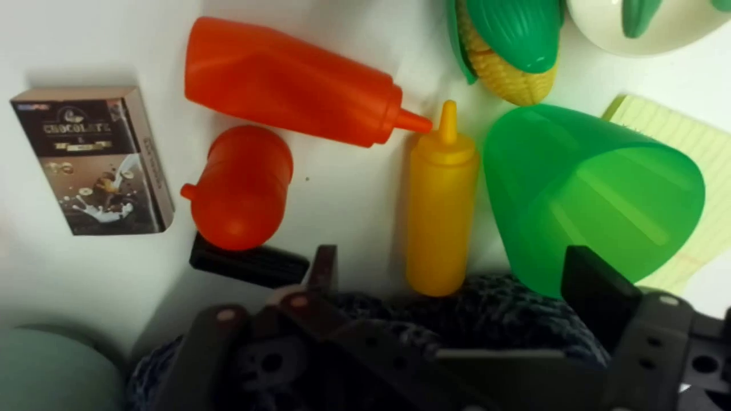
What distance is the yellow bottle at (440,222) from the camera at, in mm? 225 mm
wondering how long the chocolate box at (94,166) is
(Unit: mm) 78 mm
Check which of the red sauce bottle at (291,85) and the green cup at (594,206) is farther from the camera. the green cup
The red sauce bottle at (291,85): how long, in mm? 105 mm
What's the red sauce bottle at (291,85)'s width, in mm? 37 mm
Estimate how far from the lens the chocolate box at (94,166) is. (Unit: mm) 199 mm
